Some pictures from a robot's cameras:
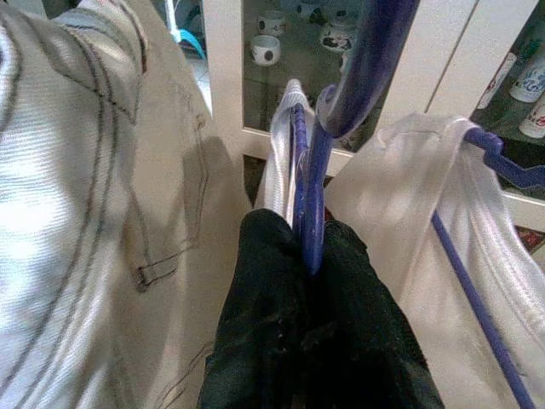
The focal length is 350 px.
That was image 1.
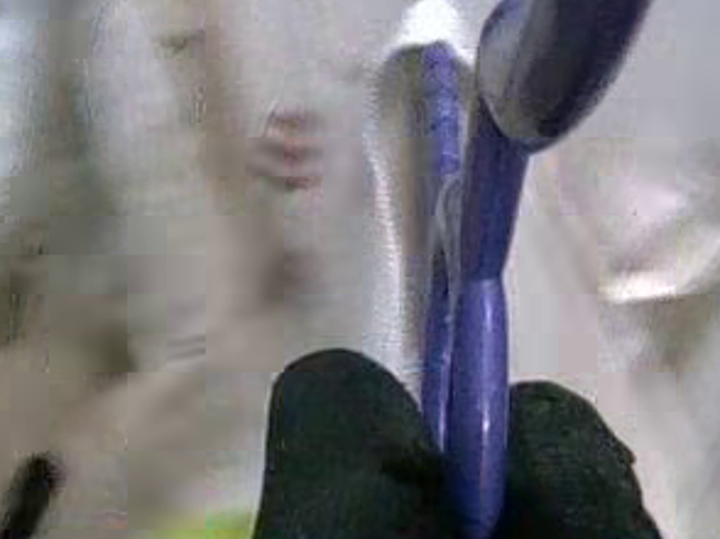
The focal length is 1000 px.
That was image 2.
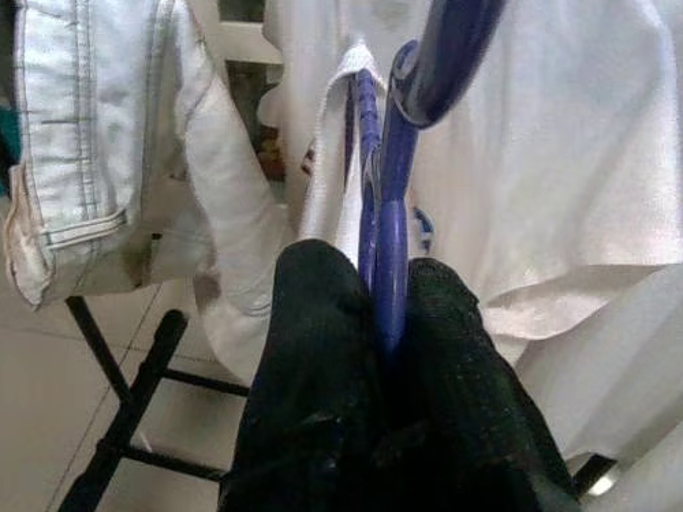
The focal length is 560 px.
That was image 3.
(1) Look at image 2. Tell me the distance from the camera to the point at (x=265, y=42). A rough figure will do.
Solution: 50 cm
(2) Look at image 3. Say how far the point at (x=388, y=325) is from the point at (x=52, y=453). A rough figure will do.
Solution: 98 cm
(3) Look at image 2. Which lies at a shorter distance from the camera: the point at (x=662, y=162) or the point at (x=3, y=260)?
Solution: the point at (x=662, y=162)
